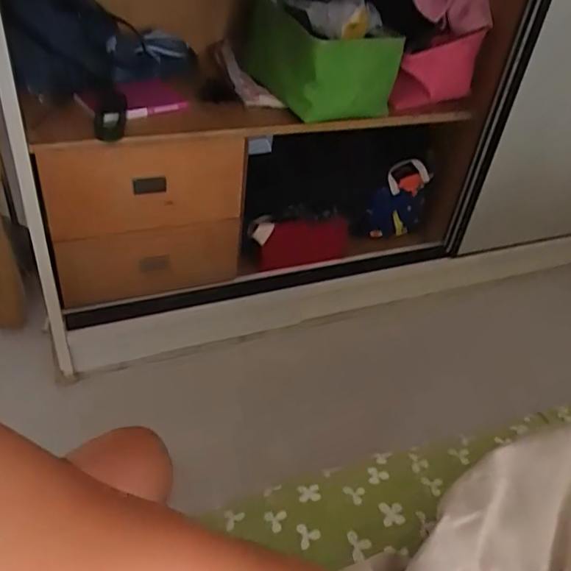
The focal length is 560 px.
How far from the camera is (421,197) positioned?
5.439 feet

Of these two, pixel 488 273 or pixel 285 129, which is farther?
pixel 488 273

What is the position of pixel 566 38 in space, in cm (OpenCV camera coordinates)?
(65.9, -57.8, 131.5)

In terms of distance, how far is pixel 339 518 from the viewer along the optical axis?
0.57 meters

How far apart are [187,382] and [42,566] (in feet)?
4.03

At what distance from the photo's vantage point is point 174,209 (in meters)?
1.22

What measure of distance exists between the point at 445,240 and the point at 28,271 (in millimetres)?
1183

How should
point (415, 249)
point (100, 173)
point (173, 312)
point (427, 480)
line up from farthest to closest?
point (415, 249) > point (173, 312) > point (100, 173) > point (427, 480)

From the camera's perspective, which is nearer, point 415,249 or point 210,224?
point 210,224

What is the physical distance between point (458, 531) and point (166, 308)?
3.322 feet

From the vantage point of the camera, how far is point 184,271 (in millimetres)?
1338

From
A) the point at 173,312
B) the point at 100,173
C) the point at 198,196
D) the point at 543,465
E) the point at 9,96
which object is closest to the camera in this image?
the point at 543,465

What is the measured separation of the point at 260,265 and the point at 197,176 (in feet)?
1.21

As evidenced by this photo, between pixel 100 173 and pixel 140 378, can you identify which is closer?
pixel 100 173

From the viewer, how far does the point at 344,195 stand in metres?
1.53

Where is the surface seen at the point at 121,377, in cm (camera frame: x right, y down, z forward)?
(-40.2, 22.7, 138.0)

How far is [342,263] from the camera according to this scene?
1576 mm

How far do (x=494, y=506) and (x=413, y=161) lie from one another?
122.3 cm

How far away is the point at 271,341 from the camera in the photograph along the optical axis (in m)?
1.49

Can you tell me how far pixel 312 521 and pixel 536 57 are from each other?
1.23m

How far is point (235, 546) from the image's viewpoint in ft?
0.98

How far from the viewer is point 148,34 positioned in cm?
131.6

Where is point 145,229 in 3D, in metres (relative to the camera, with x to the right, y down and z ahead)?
(-0.308, -0.122, 1.235)
